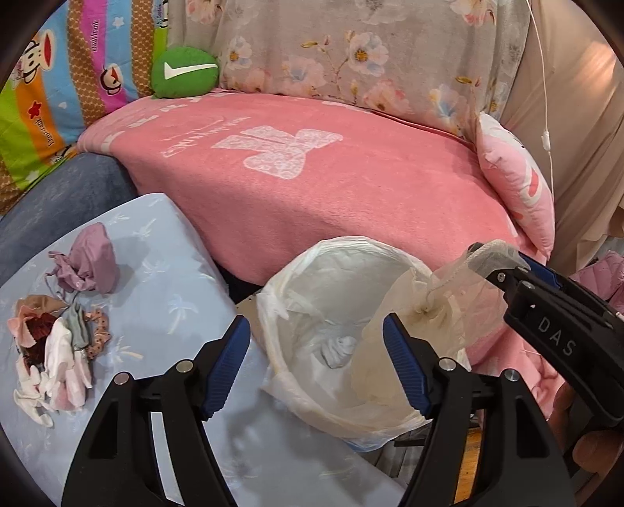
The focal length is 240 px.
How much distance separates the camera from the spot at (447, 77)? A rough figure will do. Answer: 22 in
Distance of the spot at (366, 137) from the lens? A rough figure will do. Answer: 22 in
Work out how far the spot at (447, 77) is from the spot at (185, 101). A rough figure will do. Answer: 39 in
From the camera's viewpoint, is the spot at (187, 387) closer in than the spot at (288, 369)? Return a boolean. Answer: true
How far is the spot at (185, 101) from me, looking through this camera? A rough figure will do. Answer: 28 in
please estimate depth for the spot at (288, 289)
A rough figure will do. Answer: 11 in
